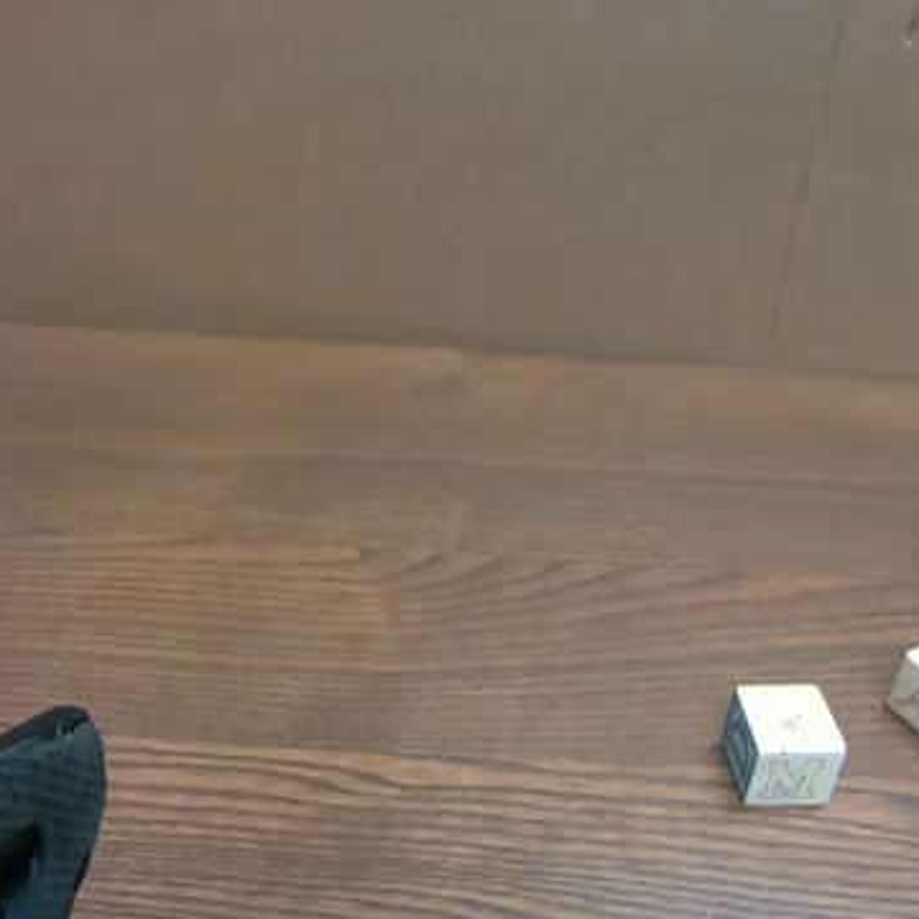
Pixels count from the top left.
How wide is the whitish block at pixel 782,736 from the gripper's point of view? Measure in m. around 0.042 m
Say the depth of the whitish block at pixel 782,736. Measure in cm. around 27.7 cm
